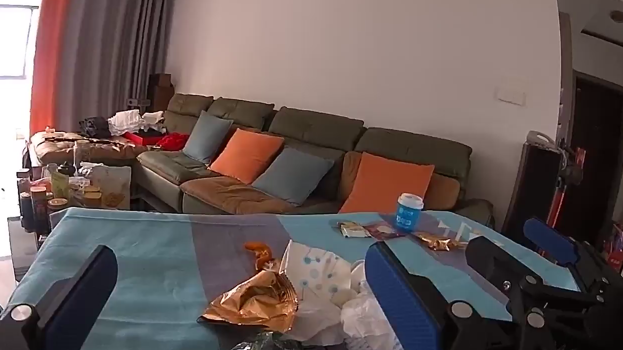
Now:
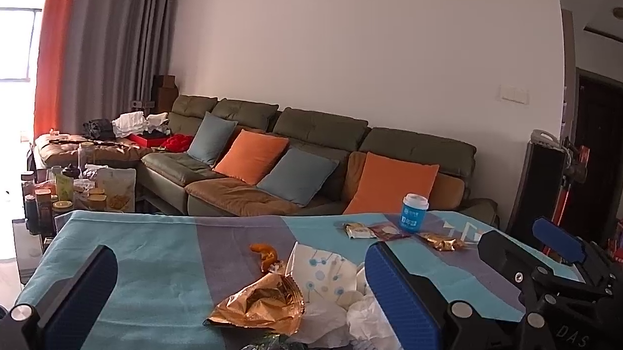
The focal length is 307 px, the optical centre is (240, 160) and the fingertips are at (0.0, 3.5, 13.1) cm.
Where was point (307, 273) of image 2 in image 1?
[301, 271]
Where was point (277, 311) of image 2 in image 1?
[270, 308]
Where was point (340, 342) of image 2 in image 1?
[334, 340]
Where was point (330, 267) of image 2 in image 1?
[324, 265]
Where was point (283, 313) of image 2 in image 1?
[277, 310]
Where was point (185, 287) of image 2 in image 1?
[179, 284]
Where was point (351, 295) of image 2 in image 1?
[345, 293]
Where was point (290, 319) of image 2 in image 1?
[284, 317]
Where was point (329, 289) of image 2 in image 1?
[323, 287]
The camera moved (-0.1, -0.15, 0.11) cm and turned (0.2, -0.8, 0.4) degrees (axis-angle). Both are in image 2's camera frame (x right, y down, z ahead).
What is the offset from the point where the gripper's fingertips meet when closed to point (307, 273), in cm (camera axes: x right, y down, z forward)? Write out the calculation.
Same point in image 1: (301, 271)
Lens distortion: small
Without the rotation = (301, 271) rotated by (-0.2, 0.8, -0.4) degrees = (306, 272)
Shift in x = 306 − 307 = -1 px, too small to triangulate
Estimated depth ≈ 28.6 cm
Right of the camera ≈ 6.7 cm
Down from the camera ≈ 11.2 cm
Offset = (right, down, depth) − fingertips = (6.7, 11.2, 28.6) − (0.0, 3.5, 13.1) = (6.7, 7.7, 15.5) cm
Would closing now pinch that exact spot? no
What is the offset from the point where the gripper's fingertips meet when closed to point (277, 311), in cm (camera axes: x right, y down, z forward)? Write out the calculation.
Same point in image 1: (270, 308)
Lens distortion: too large to triangulate
Estimated depth ≈ 26.3 cm
Right of the camera ≈ 3.5 cm
Down from the camera ≈ 14.2 cm
Offset = (right, down, depth) − fingertips = (3.5, 14.2, 26.3) − (0.0, 3.5, 13.1) = (3.5, 10.7, 13.2) cm
Would closing now pinch that exact spot? no
